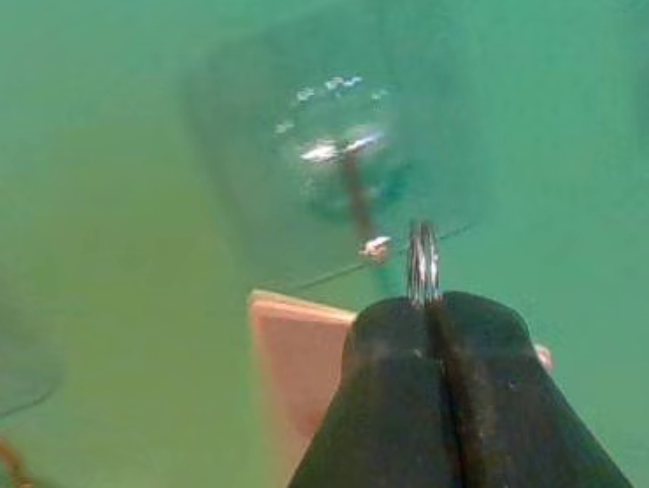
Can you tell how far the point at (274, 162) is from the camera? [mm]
152 millimetres
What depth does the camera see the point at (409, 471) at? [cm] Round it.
6 centimetres
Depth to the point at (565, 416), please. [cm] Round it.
7 centimetres
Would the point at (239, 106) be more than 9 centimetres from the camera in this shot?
yes
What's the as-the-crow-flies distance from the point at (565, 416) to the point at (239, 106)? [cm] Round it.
10 centimetres
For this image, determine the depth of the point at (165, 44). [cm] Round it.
14 centimetres
